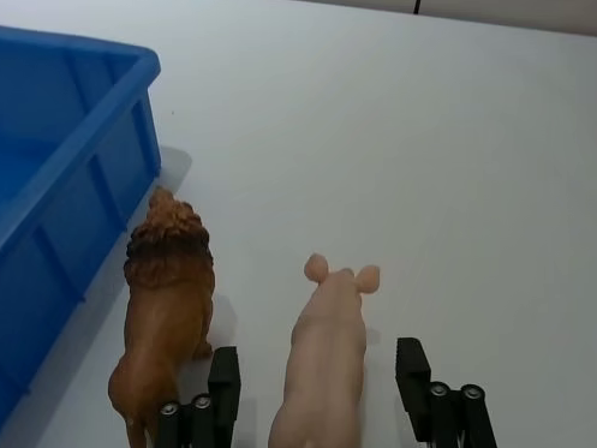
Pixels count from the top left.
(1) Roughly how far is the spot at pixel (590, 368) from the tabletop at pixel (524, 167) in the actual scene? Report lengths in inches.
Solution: 5.8 inches
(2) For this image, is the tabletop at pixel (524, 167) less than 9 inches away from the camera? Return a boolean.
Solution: false
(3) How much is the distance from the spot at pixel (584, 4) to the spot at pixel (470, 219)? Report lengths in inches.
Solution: 12.2 inches
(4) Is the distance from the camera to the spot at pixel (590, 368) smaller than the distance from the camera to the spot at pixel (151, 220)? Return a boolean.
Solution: false
